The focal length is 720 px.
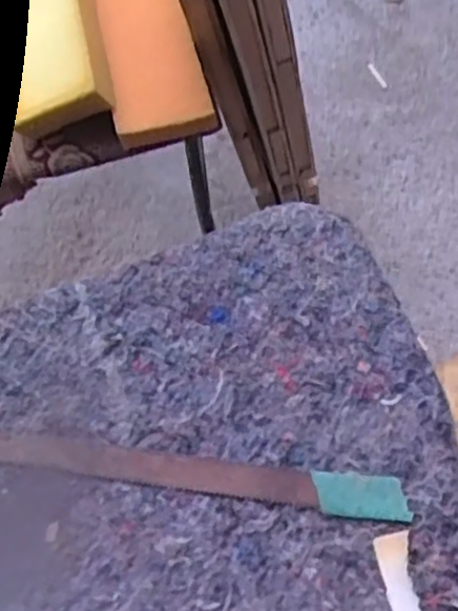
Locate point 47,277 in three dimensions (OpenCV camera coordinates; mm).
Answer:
(-300, -48, 1215)

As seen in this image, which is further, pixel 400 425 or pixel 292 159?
pixel 292 159

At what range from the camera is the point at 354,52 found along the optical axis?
4.754ft

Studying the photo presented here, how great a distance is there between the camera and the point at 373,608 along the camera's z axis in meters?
0.422

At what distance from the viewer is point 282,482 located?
44.3 centimetres

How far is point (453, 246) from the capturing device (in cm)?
123.6

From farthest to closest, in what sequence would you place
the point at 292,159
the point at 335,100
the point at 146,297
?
1. the point at 335,100
2. the point at 292,159
3. the point at 146,297

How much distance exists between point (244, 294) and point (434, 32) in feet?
3.879

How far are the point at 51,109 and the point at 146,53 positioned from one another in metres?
0.124

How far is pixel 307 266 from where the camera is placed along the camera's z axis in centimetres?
50.0

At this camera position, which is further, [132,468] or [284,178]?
[284,178]

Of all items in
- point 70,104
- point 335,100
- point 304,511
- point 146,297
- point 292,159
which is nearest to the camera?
point 304,511

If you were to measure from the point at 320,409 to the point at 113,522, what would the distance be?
0.143 metres

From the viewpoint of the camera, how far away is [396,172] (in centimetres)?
130.5

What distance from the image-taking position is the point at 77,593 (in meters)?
0.423

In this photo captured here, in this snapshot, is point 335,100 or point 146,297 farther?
point 335,100

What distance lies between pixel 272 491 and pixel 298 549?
36mm

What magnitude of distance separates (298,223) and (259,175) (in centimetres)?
60.7

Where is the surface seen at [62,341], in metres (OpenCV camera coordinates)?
(-0.108, 0.023, 0.478)

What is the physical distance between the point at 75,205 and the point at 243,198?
0.290m

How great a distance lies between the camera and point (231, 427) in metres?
0.458

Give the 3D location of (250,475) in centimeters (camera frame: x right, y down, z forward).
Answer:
(1.3, 10.3, 44.4)

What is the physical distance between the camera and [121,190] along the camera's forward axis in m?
1.284
